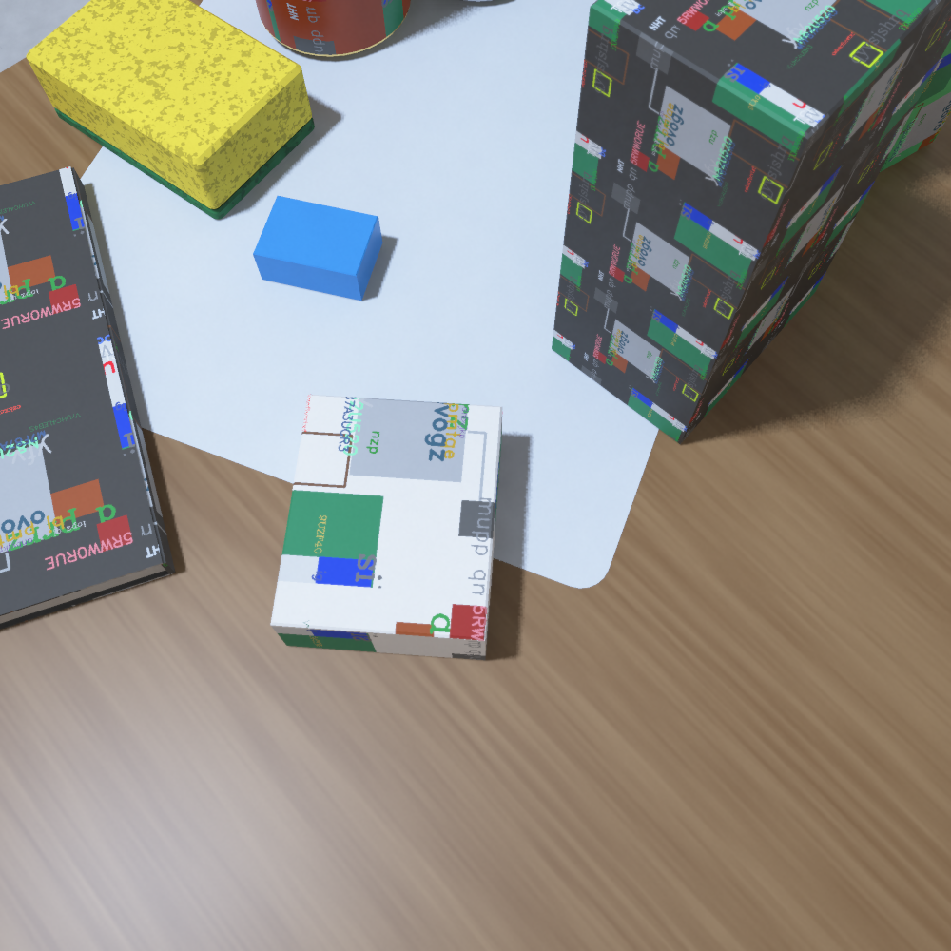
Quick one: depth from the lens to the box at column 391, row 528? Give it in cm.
34.1 centimetres.
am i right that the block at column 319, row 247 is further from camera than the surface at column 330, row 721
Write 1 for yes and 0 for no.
1
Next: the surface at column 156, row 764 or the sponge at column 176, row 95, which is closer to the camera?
The surface at column 156, row 764.
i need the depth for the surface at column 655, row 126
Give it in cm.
26.3 centimetres.
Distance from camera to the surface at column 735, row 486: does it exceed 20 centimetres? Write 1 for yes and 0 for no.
1
